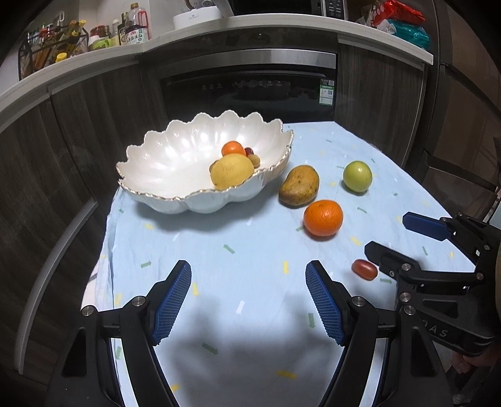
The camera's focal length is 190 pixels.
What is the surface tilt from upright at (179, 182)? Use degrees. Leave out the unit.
85
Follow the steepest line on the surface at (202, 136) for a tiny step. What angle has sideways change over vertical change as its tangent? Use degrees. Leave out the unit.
45
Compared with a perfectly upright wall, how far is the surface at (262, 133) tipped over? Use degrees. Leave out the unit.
33
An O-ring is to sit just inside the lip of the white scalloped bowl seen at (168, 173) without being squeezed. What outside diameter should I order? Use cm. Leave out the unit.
27
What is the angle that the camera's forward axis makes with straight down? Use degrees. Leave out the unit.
48
